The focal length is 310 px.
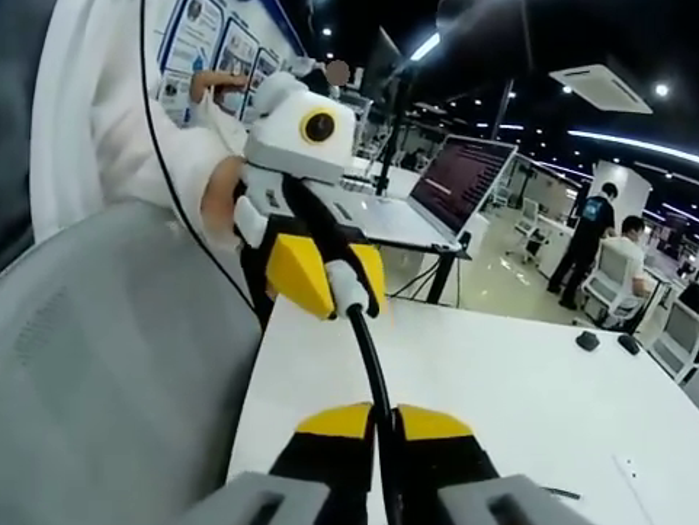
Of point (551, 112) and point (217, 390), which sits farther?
point (551, 112)

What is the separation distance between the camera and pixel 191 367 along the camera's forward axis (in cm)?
28.7

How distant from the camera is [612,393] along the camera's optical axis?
0.449 m

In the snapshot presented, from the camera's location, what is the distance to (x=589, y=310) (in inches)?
105.38

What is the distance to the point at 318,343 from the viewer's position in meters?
0.476

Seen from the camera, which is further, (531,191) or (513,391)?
(531,191)

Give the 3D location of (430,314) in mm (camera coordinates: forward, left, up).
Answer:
(634, -173, -112)

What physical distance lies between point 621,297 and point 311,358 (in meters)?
2.668

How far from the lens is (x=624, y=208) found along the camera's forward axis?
3992mm

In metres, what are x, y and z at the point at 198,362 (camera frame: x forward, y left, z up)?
(0.302, 0.173, -0.109)

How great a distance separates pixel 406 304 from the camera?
652 millimetres

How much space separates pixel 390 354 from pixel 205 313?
0.297 m

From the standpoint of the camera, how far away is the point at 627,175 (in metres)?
3.895

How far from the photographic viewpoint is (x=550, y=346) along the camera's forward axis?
599mm

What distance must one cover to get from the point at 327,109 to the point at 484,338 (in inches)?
22.01

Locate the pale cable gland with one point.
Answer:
[349,291]

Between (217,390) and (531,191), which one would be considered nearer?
(217,390)

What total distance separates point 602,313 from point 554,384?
2.639m
